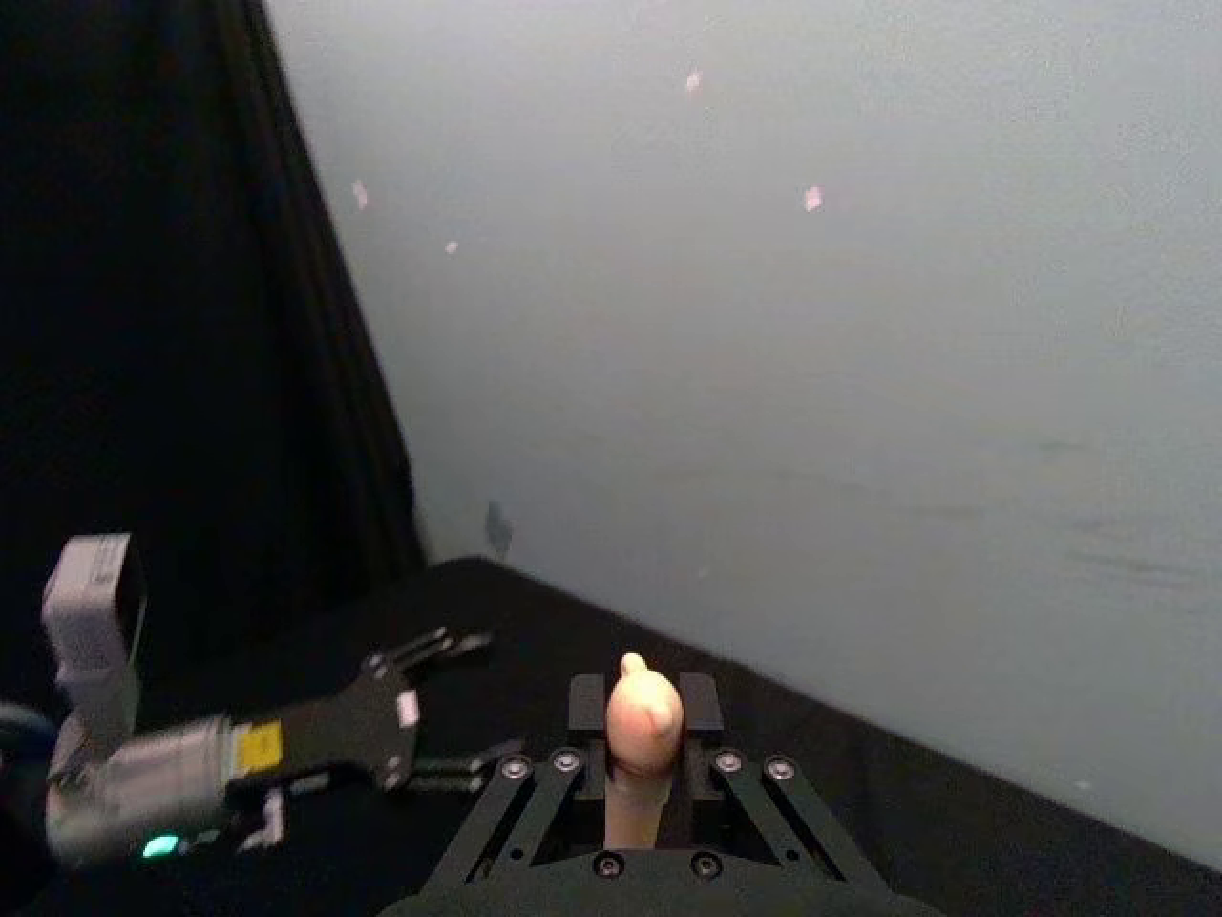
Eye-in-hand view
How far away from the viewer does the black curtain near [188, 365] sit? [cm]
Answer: The black curtain near [188, 365] sits about 90 centimetres away.
